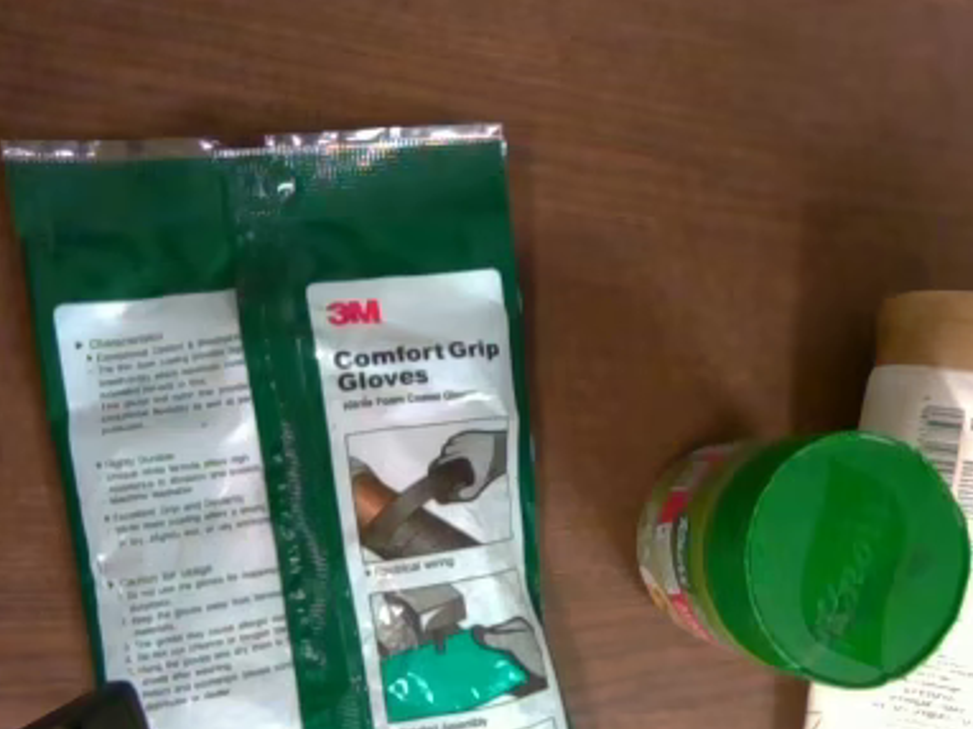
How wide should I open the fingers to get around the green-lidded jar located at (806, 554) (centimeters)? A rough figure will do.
I'd estimate 6 centimeters.
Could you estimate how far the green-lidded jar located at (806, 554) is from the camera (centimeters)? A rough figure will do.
Close to 21 centimeters.
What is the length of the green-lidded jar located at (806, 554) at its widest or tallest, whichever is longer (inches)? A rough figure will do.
Around 4 inches long.
